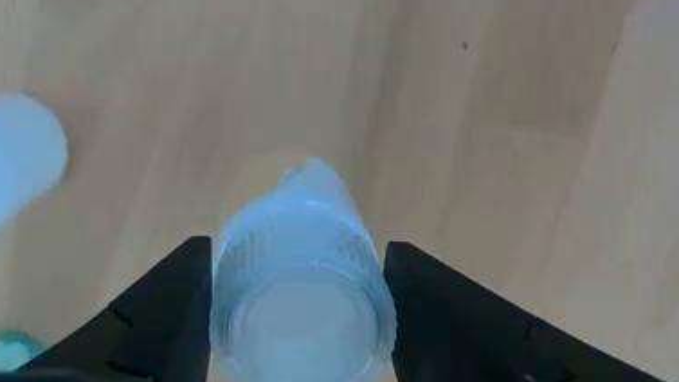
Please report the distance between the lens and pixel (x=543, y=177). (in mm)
~232 mm
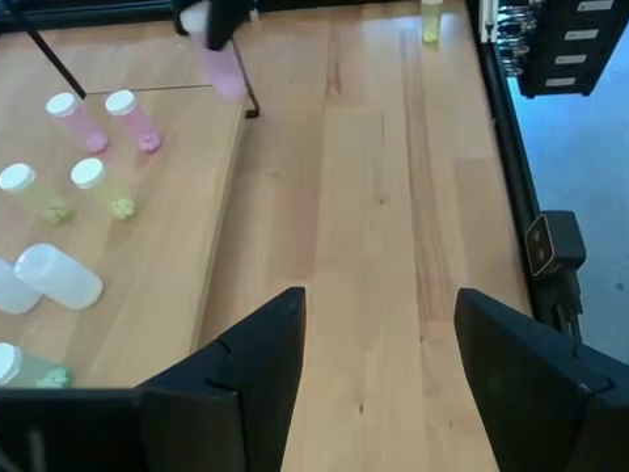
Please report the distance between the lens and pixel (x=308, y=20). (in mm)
~614 mm
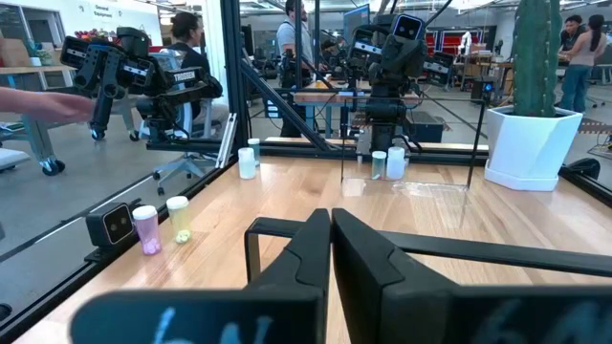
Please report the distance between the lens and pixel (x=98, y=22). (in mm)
~3579 mm
